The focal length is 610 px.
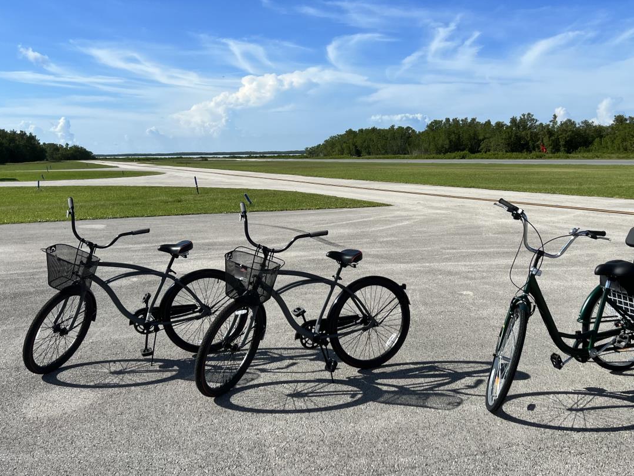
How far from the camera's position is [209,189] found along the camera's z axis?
30888 millimetres

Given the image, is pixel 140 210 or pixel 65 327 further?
pixel 140 210

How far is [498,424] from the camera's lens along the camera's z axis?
4304 millimetres

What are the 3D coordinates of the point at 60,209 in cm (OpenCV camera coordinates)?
(-851, -96, 2064)

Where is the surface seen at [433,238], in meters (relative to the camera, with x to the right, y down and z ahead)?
(2.57, 0.00, 13.17)

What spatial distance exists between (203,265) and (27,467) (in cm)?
647

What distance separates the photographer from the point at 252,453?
4.00 meters

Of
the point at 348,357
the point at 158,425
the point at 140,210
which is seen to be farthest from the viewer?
the point at 140,210

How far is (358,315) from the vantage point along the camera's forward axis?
210 inches

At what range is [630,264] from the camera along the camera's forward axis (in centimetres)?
456

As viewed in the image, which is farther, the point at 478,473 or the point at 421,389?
the point at 421,389

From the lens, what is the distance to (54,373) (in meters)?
5.57

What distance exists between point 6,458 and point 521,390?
3.73 meters

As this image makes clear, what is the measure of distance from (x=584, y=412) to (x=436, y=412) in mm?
1089

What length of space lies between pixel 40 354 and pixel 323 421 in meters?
2.73

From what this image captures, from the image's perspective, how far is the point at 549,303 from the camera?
741cm

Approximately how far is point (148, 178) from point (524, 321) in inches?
1752

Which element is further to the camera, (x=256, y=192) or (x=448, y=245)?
(x=256, y=192)

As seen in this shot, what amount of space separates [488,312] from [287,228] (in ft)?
29.0

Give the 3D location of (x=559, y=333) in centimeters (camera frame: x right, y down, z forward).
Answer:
(189, 75, 466)

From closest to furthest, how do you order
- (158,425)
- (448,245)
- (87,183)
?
(158,425) → (448,245) → (87,183)

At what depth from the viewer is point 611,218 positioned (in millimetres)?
16014

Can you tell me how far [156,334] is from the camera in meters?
6.32
